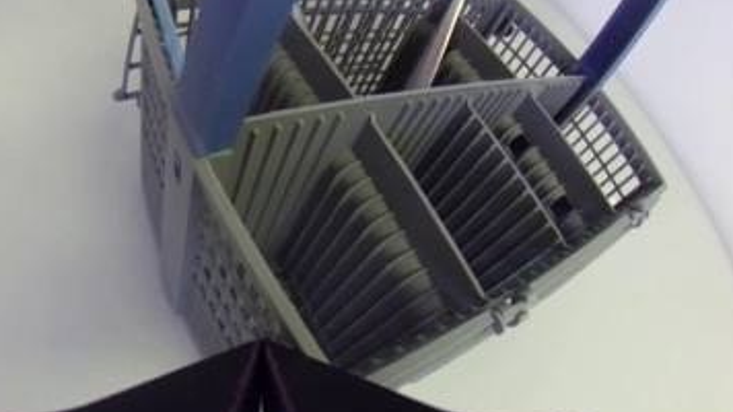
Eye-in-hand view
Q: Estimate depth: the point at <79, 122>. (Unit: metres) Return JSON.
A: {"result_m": 0.230}
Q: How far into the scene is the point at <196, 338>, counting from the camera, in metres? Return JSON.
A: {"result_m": 0.195}
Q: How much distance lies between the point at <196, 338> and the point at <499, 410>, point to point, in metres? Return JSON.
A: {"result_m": 0.170}
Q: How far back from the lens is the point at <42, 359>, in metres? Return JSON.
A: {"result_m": 0.159}
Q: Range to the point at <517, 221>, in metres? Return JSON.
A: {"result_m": 0.202}
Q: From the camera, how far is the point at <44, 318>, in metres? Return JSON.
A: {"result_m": 0.169}
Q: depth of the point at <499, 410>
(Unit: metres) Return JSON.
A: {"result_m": 0.241}
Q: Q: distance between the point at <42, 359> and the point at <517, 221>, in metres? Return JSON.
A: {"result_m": 0.219}
